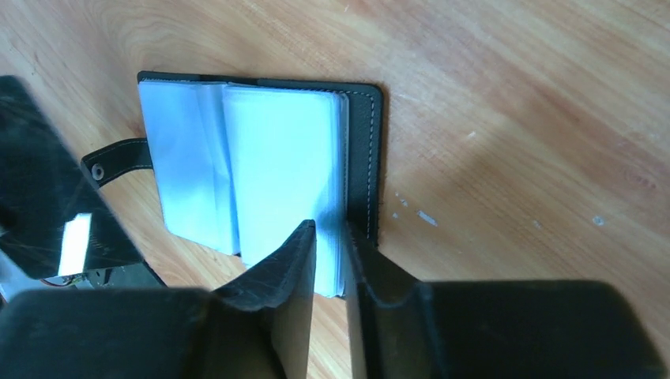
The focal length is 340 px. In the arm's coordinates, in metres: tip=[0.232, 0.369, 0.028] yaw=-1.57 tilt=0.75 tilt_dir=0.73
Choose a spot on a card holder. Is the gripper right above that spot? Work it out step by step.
Card holder: pixel (124, 157)
Where the gripper would land: (320, 226)
Gap right in the picture ~ -0.140 m
Gap up in the picture ~ 0.016 m
Picture right, in the arm's axes = (cos(yaw), sin(yaw)) = (cos(-1.57), sin(-1.57)) = (0.001, -1.000)
Picture up, in the arm's axes = (-sin(yaw), cos(yaw)) = (1.000, 0.001)
Move = gap right * picture right + gap up * picture up = -0.140 * (0.001, -1.000) + 0.016 * (1.000, 0.001) = (0.016, 0.140) m
Target = tip + move = (0.232, 0.369) + (0.016, 0.140) = (0.248, 0.509) m
Distance to move = sqrt(0.016**2 + 0.140**2) = 0.141 m
Lined up (within 0.02 m)? 0.141 >= 0.02, so no
